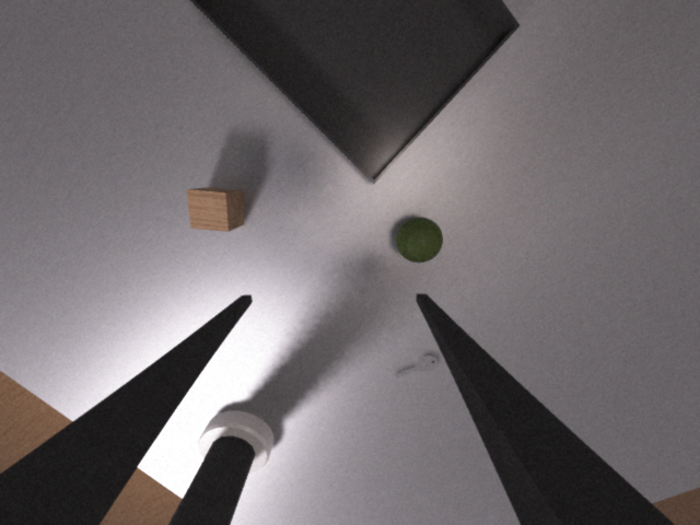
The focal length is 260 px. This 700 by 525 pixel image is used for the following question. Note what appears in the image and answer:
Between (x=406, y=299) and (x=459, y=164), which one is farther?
(x=406, y=299)

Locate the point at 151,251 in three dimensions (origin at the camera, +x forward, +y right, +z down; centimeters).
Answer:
(25.6, -19.8, -1.1)

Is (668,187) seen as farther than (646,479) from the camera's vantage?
No

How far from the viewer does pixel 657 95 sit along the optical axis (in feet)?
0.664

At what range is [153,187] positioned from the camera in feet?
0.775

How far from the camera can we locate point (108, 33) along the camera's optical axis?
19.9 cm

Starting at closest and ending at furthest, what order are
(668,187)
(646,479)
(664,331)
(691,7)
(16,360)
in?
(691,7) < (668,187) < (664,331) < (16,360) < (646,479)

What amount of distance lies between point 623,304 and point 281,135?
1.219 ft

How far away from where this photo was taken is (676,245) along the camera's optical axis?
24.0cm

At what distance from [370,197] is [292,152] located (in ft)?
0.256

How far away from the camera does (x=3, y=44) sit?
0.203 m

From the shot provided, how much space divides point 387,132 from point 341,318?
18.4 cm

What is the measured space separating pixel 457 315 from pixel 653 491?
402 mm

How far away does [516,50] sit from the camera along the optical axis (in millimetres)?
195

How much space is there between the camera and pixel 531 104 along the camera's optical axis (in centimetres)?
20.7

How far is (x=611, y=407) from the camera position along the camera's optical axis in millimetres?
305

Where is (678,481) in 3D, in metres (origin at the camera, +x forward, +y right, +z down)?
(0.342, 0.438, 0.292)
